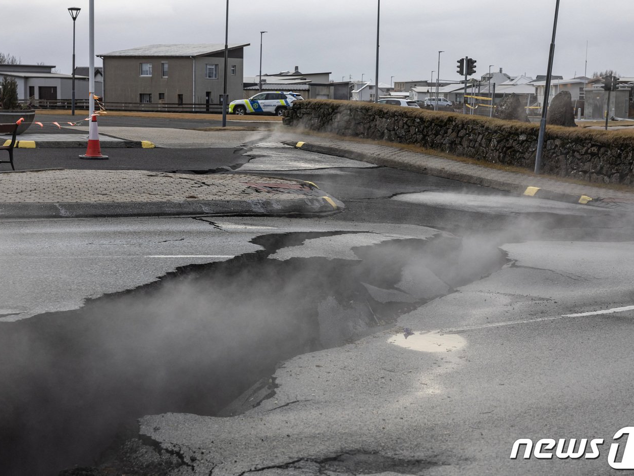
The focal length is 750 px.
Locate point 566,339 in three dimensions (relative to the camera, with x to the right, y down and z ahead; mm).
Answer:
(1835, 745, 5541)

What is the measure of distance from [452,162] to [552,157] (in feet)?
7.80

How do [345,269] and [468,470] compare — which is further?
[345,269]

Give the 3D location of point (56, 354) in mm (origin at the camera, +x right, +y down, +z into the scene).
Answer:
(-1648, 735, 4707)

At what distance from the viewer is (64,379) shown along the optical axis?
4424 mm

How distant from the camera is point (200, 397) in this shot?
14.4 ft

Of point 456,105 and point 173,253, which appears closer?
point 173,253

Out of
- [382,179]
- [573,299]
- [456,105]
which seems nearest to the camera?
[573,299]

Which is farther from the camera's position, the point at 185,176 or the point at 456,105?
the point at 456,105

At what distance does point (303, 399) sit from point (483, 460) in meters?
1.14

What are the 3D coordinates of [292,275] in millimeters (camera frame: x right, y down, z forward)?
(-225, 349, 6942)

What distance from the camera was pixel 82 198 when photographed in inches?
408

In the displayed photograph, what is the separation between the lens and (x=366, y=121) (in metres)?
23.0

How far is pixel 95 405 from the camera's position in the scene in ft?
13.7

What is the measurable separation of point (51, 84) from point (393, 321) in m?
71.1

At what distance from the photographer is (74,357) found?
15.4 ft

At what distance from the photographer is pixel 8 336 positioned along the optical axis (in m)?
4.89

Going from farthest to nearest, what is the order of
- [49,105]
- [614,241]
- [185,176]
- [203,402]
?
[49,105] → [185,176] → [614,241] → [203,402]

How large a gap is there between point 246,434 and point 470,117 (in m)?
17.0

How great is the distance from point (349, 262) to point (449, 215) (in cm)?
421

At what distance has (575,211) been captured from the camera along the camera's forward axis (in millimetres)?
12430

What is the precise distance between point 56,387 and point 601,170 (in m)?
14.2

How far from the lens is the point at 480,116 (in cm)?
1982
